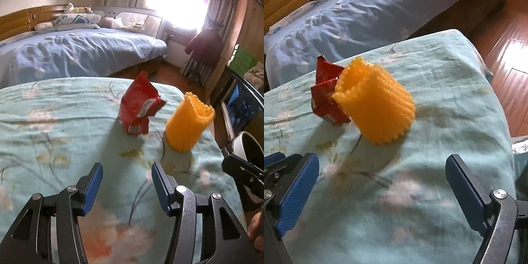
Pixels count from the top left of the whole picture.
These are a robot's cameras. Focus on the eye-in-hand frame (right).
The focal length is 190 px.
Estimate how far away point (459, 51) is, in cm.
24.1
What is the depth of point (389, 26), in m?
0.643
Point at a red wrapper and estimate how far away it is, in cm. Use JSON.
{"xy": [326, 90], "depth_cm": 21.1}
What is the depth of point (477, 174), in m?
0.130
